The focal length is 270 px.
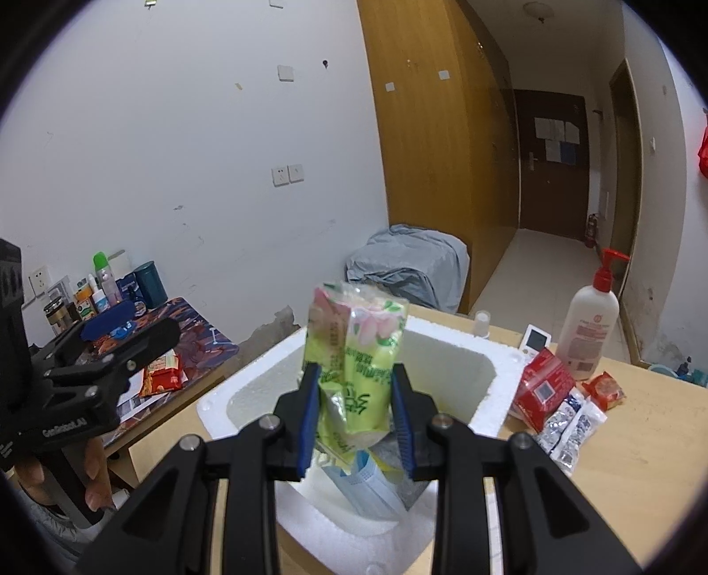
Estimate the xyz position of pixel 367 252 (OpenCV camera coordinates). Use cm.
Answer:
(7.3, -27.7, 153.4)

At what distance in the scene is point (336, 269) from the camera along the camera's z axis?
153.2 cm

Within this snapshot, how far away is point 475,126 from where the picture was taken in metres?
1.26

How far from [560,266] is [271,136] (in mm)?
2802

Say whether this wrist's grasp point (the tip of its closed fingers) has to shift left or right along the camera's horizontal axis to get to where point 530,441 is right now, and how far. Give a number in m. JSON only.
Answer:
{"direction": "right", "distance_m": 0.053}

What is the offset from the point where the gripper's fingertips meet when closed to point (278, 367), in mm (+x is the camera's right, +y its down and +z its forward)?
(-61, 16, 75)

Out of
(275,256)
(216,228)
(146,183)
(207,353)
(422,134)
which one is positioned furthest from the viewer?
(422,134)

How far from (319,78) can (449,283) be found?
1.34 m

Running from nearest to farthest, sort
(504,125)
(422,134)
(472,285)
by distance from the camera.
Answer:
(422,134) < (472,285) < (504,125)

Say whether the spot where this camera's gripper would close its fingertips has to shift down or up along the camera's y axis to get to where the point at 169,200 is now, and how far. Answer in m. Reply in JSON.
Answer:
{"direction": "up", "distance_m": 0.398}

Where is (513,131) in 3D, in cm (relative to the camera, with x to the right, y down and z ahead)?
(192.3, -205.6, 239.2)

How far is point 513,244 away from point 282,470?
3424 millimetres

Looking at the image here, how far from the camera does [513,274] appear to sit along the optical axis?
86.03 inches

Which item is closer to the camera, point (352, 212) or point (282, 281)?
point (282, 281)

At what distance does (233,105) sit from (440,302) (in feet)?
4.52

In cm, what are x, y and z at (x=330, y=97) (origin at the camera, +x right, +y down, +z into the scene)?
(-13.2, -108.9, 114.8)

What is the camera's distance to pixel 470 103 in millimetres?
1163

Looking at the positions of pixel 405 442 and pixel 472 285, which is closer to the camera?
pixel 405 442

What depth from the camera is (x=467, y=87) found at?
3.572ft

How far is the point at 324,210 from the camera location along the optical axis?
4.433 ft

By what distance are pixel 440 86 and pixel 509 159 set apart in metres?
1.66

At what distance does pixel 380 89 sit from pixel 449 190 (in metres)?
0.81

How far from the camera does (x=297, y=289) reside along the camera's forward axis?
1.34 meters

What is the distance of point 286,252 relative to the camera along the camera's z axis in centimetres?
123.9

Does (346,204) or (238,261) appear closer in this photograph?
(238,261)

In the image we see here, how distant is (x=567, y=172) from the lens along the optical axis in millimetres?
2464

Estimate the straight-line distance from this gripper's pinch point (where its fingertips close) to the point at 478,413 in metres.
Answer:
0.08
